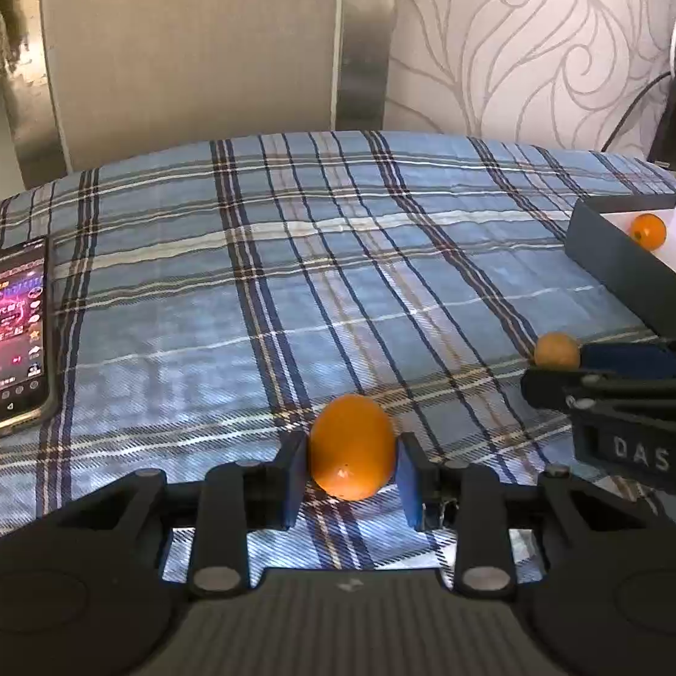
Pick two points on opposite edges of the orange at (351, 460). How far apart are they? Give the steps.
True span ~ 3.6 cm
Opposite edges: (351, 394), (351, 500)
Span in pixels = 500 - 394 = 106 px
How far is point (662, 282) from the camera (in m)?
0.225
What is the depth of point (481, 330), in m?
0.229
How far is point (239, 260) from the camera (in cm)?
25.8
